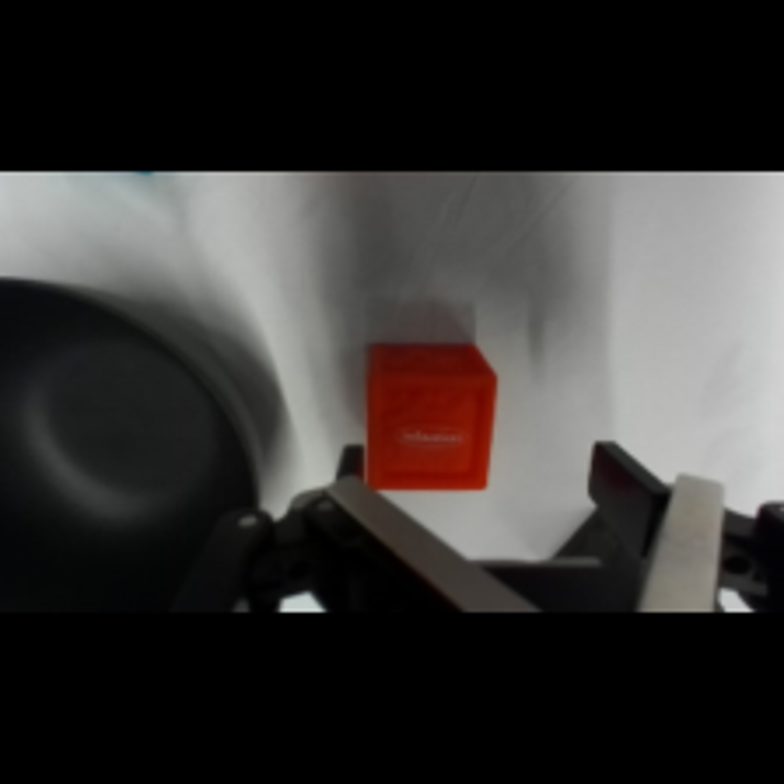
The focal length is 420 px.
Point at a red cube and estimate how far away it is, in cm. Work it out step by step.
Pixel: (432, 411)
Endpoints: (369, 418), (491, 418)
Span in pixels = 491 - 369 = 122 px
Actual span ≈ 5.5 cm
Distance = focal length * actual span / span in pixels = 420 * 5.5 / 122 = 18.9 cm
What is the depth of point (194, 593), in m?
0.08
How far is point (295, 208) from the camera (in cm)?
20.1
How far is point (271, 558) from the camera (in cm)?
10.0
